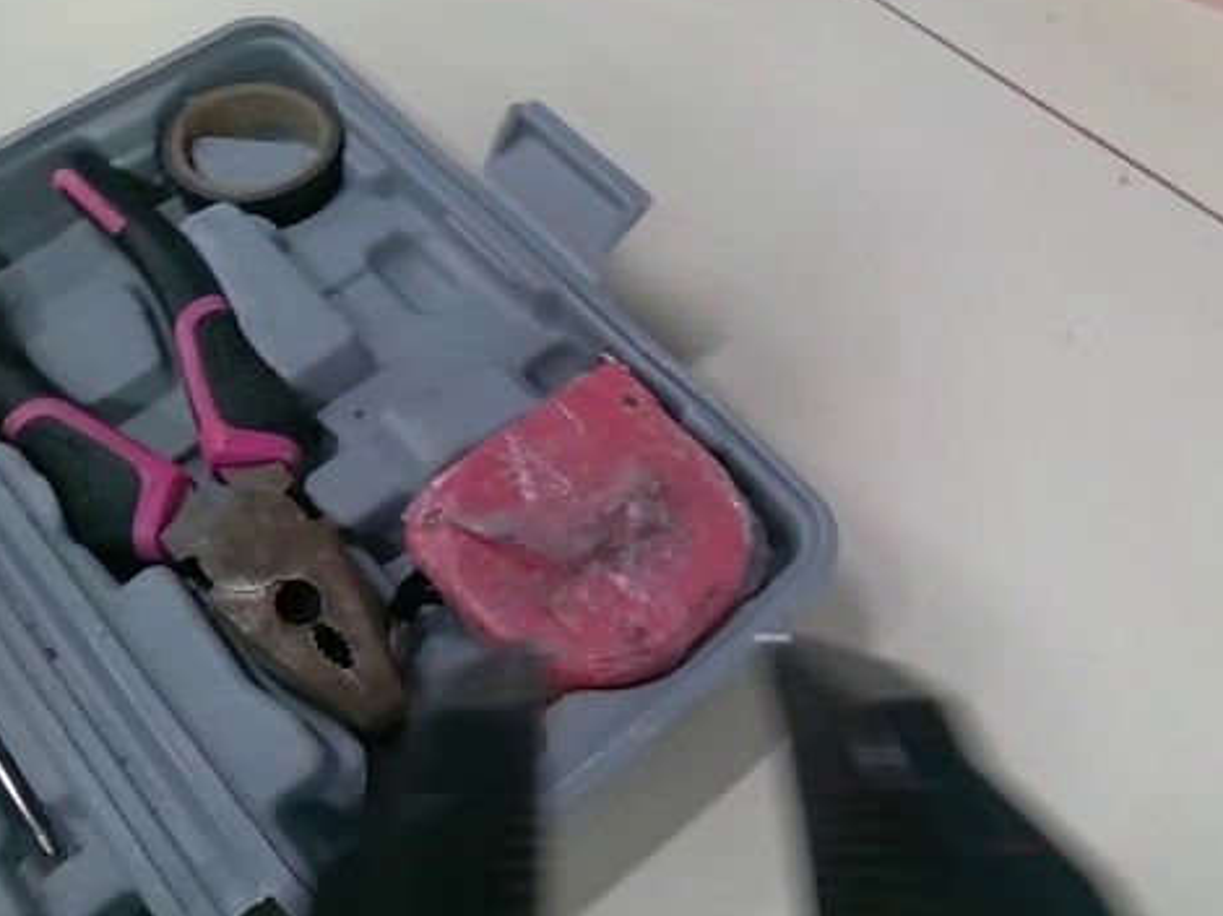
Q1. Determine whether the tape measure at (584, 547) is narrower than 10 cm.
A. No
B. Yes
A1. B

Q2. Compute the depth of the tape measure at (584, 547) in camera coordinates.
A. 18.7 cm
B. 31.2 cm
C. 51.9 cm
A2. A

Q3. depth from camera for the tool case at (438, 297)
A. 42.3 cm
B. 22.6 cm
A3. B

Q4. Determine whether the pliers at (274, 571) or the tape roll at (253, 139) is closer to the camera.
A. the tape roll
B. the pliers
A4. B

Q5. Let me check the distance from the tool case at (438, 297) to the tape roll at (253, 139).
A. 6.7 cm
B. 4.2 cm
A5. A

